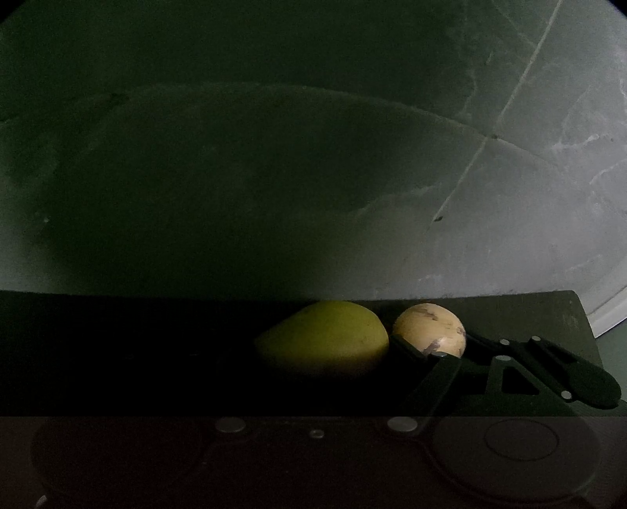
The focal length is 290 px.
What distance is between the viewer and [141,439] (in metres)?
0.048

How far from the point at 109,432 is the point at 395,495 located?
6.2cm

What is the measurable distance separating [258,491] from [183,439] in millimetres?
22

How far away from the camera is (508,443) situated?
0.046m

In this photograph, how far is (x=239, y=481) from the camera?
1.65 inches

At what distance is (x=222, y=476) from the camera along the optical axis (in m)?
0.043

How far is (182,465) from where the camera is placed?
0.044 meters

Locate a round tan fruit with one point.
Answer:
(429, 327)

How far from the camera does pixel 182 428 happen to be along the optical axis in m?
0.055

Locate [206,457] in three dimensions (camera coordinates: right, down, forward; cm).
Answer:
(-2.3, 3.8, 4.8)

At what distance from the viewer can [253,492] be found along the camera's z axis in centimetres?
3.9

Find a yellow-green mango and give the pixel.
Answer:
[325, 340]

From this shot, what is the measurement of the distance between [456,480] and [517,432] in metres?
0.021

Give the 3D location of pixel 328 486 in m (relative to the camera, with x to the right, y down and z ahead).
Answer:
(0.002, 0.039, 0.042)

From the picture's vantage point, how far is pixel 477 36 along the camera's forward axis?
0.430 feet
